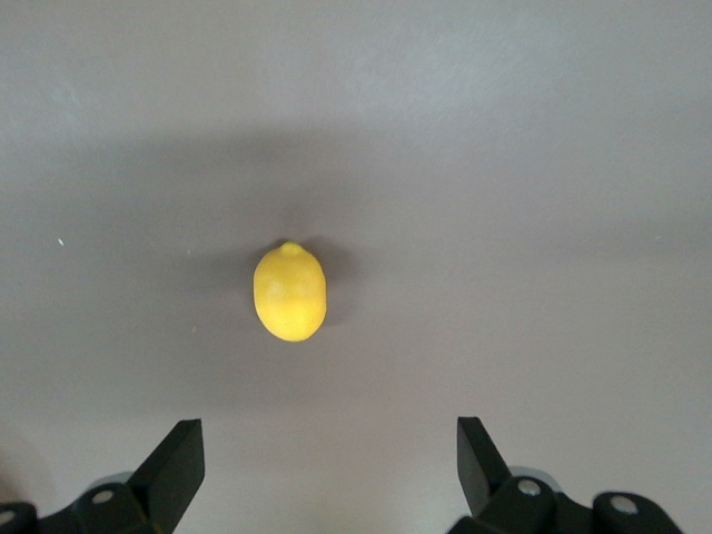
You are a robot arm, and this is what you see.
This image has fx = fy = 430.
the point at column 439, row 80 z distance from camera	35.6 cm
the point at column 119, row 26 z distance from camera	33.9 cm
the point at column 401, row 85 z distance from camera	35.7 cm
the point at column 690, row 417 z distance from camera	48.2 cm
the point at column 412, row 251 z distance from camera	40.9 cm
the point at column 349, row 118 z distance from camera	36.6 cm
